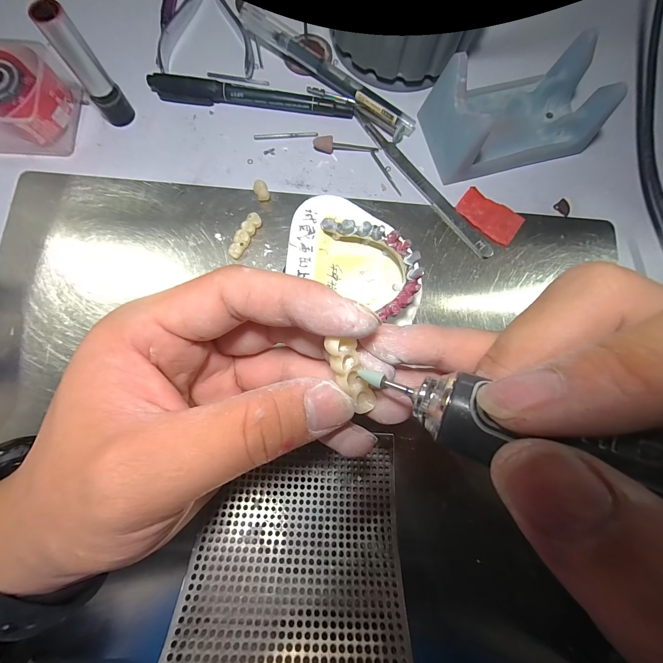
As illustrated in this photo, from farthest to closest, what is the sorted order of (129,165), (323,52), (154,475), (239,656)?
1. (323,52)
2. (129,165)
3. (239,656)
4. (154,475)

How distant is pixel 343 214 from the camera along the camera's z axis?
149mm

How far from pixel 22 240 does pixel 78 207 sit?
1.56 inches

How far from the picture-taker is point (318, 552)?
14.3 cm

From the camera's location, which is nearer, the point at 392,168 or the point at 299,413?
the point at 299,413

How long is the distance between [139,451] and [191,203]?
172mm

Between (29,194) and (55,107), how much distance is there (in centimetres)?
5.7

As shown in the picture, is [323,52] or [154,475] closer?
[154,475]

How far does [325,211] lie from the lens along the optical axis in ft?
0.479

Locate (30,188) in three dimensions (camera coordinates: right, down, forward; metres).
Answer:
(-0.197, -0.094, 0.195)

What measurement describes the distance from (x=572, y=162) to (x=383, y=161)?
137 millimetres

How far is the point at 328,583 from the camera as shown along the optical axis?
0.445 feet

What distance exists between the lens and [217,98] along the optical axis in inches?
8.08

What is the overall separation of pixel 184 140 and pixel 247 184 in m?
0.055

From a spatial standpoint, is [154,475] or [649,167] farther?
[649,167]

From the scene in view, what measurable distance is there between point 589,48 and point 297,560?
0.339m

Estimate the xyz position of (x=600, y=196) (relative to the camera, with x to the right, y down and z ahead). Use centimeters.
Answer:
(19.3, -9.7, 21.3)

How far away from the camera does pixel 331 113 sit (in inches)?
8.24

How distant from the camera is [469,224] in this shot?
0.657 feet

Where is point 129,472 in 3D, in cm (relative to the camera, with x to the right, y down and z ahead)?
(-5.0, 3.5, 7.4)

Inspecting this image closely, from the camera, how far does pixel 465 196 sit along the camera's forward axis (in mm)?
205

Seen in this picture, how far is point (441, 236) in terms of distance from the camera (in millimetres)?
199

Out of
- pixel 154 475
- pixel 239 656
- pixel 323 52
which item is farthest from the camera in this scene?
pixel 323 52
